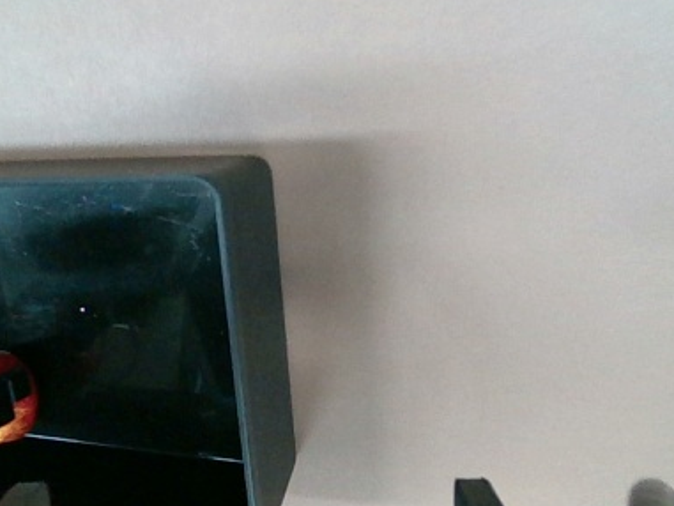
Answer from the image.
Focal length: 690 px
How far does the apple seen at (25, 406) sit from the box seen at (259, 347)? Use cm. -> 21.6 cm
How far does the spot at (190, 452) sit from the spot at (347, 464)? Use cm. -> 11.6 cm
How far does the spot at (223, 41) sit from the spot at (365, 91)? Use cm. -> 9.0 cm
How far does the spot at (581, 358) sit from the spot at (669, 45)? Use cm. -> 17.8 cm
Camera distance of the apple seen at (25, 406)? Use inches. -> 19.1 in
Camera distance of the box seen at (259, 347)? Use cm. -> 38.4 cm
